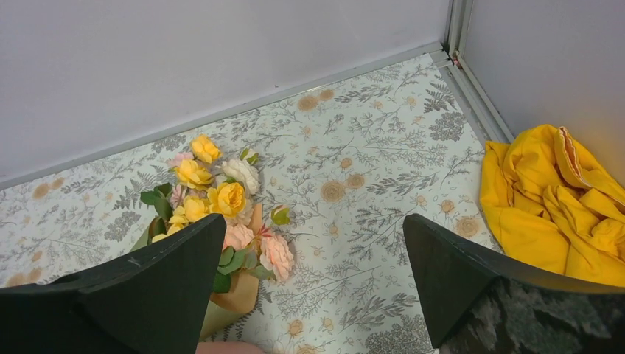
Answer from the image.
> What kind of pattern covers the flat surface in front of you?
A botanical leaf and flower print
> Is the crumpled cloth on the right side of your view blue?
No, it's yellow
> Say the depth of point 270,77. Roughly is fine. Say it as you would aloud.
Six hundred thirty-six millimetres
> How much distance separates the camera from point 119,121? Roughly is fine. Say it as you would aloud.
Six hundred fifty-six millimetres
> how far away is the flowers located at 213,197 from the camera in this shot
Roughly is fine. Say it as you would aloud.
Four hundred sixty-three millimetres
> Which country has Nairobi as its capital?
Nairobi is the capital of Kenya.
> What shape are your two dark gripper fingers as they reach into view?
They are long wedges that narrow toward rounded tips.
